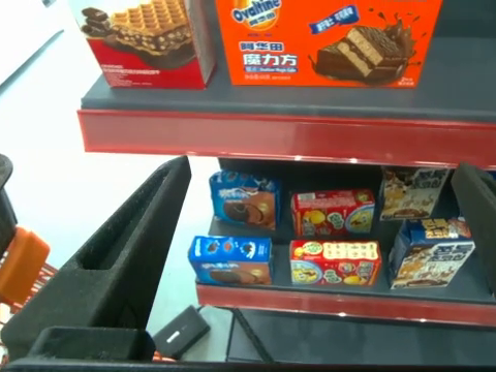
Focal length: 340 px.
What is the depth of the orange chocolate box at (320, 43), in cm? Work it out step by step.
True size ≈ 16.6 cm
Edges: (224, 43), (429, 43)
Size in pixels = 429 − 224 = 205 px
Distance from the camera = focal length × true size / size in pixels = 340 × 16.6 / 205 = 27.5 cm
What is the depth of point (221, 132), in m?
0.30
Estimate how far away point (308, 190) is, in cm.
62.6
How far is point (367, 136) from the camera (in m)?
0.29
